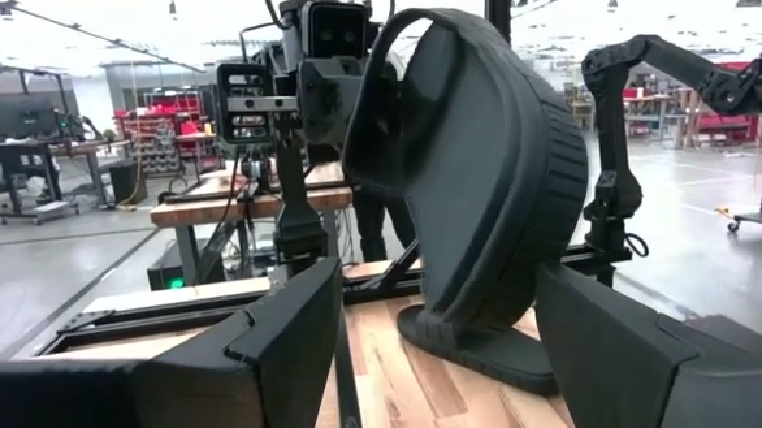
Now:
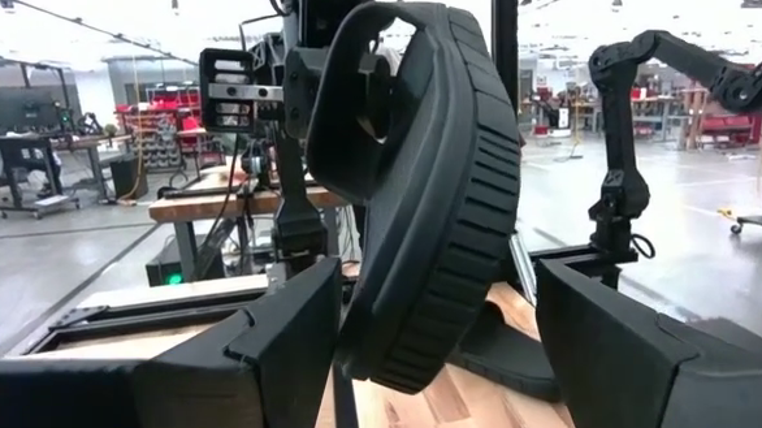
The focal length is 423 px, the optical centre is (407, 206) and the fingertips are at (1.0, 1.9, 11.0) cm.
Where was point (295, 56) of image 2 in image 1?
[310, 66]
